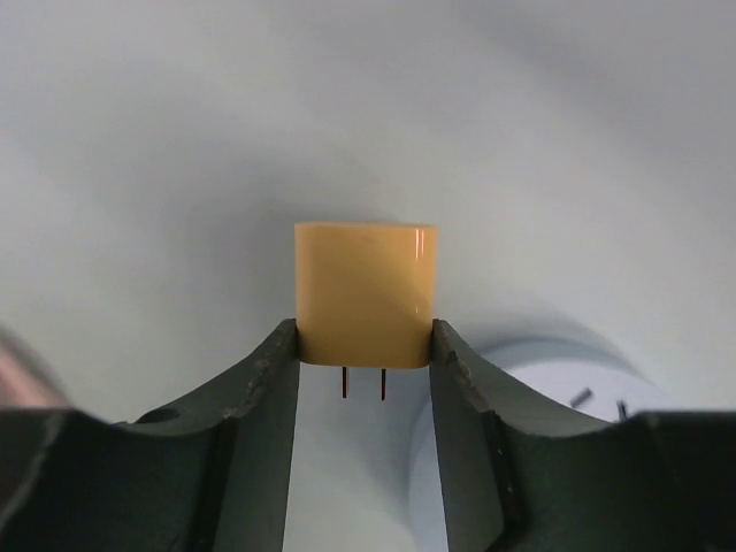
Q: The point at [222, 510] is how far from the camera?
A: 65 mm
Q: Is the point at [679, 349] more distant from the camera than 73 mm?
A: Yes
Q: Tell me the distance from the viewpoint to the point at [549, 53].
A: 147 mm
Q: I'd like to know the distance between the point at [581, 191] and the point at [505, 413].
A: 107 mm
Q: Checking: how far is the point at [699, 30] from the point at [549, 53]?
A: 46 mm
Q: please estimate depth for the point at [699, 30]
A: 142 mm
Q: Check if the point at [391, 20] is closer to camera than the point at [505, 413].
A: No
